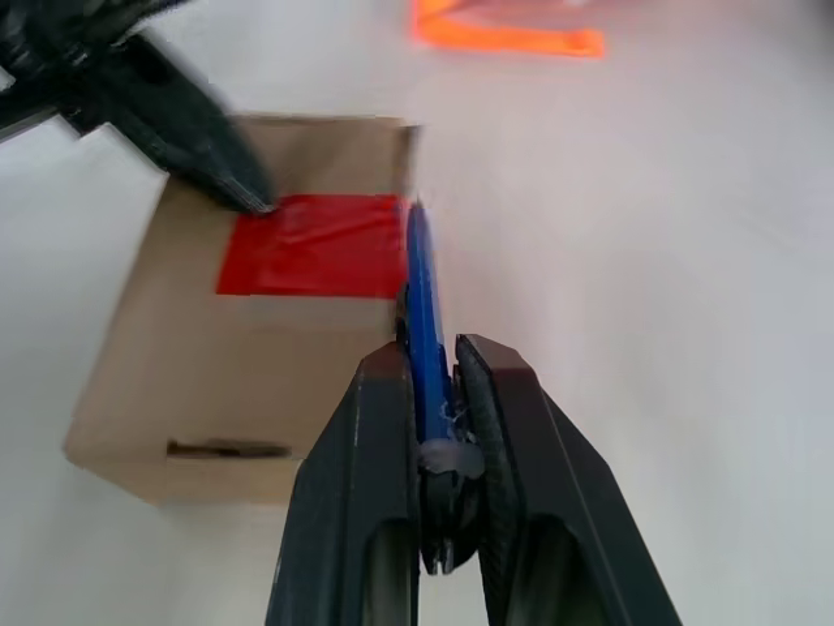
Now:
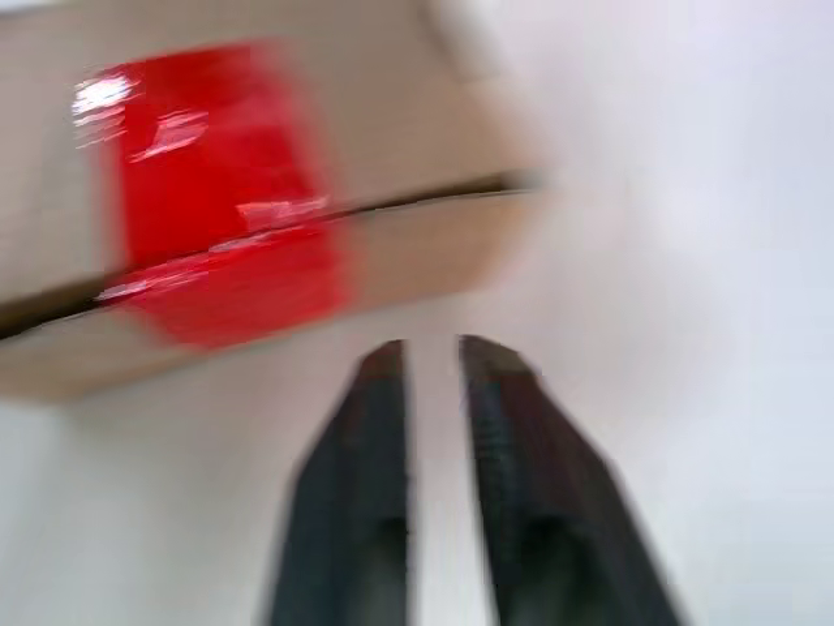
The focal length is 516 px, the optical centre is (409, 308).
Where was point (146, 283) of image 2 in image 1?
moved
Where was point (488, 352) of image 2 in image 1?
on the gripper
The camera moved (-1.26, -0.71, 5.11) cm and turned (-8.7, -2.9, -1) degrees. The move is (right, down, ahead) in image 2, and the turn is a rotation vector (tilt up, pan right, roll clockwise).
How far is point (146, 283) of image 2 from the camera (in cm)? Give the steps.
Match in image 1: it moved, so can't triangulate
Depth ≈ 10.7 cm
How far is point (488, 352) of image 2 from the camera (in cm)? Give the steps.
Match in image 1: it moves with the camera, so can't triangulate
Depth ≈ 8.7 cm
